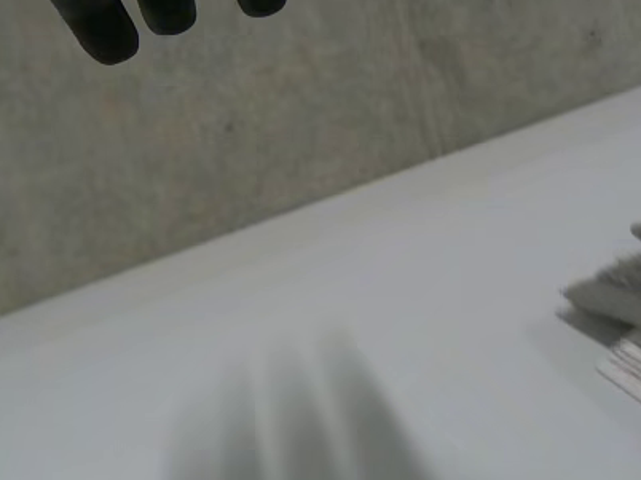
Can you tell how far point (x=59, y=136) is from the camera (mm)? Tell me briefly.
619 mm.
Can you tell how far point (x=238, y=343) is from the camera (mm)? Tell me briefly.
413 mm.
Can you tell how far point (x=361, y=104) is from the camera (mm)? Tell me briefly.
660 mm.
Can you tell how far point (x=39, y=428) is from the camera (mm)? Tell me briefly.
393 mm.
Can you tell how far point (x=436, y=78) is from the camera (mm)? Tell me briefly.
667 mm.
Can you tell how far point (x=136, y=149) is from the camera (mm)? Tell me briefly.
634 mm.
